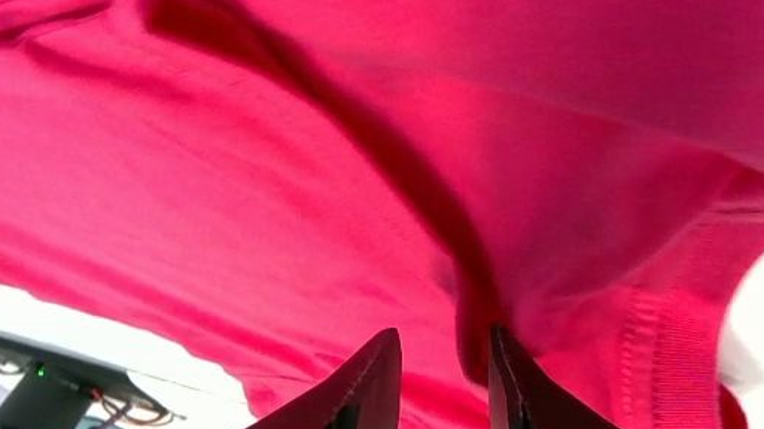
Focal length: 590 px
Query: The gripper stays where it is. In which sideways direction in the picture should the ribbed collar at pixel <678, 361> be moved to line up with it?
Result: left
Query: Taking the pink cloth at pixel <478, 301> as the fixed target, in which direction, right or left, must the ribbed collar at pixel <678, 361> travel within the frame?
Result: left
